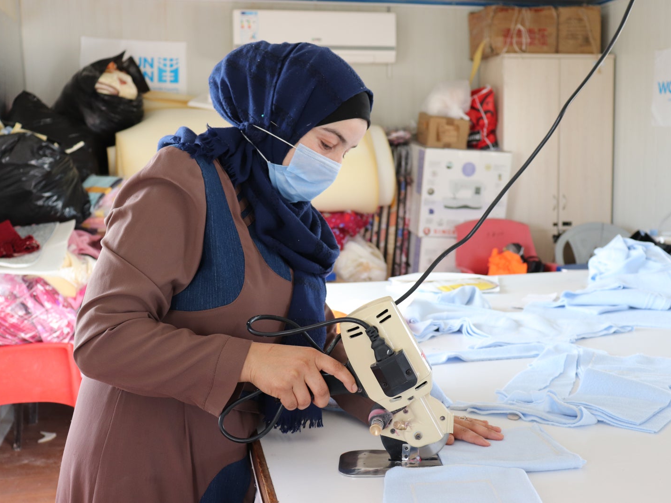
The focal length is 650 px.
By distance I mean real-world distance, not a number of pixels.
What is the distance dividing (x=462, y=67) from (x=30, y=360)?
12.3 feet

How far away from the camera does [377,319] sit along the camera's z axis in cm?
96

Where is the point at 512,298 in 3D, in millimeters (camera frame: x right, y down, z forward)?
(654, 174, 2383)

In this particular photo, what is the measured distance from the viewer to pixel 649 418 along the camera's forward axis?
1.27 m

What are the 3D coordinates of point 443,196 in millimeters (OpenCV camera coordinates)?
(761, -387, 4528)

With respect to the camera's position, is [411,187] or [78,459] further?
[411,187]

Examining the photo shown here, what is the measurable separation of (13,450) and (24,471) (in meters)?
0.24

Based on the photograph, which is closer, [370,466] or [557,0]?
[370,466]

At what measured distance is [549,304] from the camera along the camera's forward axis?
219 centimetres

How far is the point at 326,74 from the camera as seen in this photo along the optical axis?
1156mm

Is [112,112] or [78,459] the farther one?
[112,112]

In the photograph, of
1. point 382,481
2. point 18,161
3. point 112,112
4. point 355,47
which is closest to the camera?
point 382,481

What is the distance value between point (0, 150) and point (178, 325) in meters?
2.27

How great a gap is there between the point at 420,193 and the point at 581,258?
1227 mm

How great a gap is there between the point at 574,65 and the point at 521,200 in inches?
40.4

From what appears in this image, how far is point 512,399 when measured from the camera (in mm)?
1390

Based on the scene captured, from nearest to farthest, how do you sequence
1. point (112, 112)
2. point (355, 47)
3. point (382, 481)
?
point (382, 481), point (112, 112), point (355, 47)

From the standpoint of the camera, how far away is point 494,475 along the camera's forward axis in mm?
1024

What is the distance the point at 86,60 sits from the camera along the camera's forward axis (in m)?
4.53

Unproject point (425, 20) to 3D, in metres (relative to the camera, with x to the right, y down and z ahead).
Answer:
(0.69, -1.77, 4.96)

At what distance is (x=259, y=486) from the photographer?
107 centimetres

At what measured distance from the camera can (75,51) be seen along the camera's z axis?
4.55 meters

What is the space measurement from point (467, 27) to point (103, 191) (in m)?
3.07
